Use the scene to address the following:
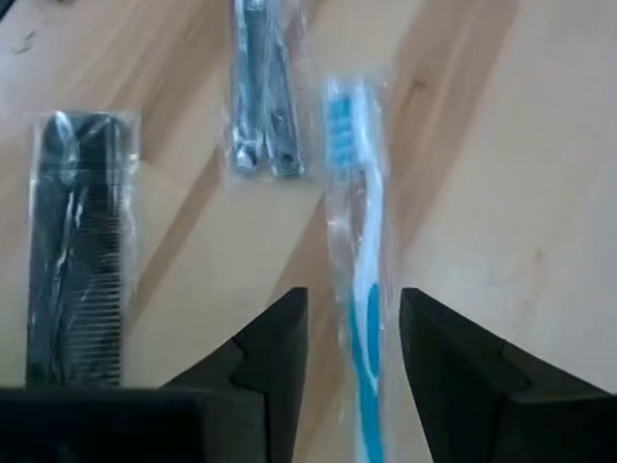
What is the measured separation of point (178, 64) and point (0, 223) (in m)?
0.086

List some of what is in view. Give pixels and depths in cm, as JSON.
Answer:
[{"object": "silvery sachet", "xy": [261, 89], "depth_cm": 16.0}, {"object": "blue-white toothbrush", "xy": [372, 223], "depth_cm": 14.6}, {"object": "dark comb", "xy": [77, 263], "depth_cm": 14.7}]

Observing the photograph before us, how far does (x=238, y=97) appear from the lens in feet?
0.522

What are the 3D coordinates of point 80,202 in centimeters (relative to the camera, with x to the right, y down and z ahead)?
(-8.2, -1.0, 15.0)

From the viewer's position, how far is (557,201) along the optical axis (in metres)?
0.161

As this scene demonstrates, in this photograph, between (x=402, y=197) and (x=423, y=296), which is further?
(x=402, y=197)

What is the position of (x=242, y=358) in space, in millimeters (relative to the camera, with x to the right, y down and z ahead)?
(-11, 20, 67)

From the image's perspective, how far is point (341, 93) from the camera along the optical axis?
157 millimetres

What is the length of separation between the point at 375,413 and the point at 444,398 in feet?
0.234

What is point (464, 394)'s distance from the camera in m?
0.069

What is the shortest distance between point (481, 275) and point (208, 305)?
100mm

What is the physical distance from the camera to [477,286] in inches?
6.06

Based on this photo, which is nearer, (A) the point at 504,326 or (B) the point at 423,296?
(B) the point at 423,296

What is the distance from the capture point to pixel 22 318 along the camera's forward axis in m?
0.144

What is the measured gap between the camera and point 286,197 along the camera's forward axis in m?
0.155

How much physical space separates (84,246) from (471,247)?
0.140 meters

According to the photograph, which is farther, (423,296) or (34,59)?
(34,59)

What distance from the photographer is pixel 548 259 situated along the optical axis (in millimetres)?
157
